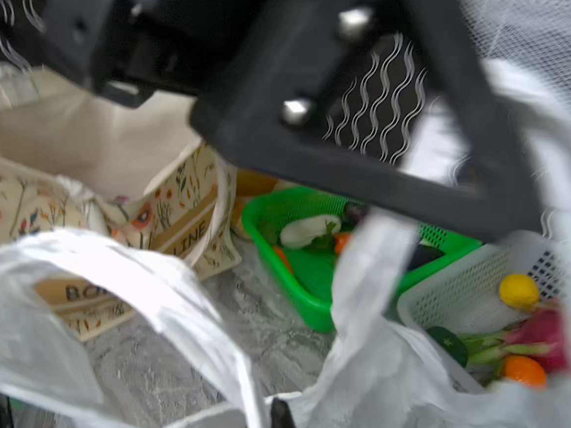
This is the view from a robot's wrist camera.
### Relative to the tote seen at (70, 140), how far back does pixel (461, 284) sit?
73 millimetres

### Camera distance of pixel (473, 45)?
77 millimetres

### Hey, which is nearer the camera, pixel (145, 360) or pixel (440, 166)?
pixel (440, 166)

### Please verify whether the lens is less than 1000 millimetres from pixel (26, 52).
yes

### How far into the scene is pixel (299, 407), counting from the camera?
162 millimetres

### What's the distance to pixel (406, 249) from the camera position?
101 millimetres

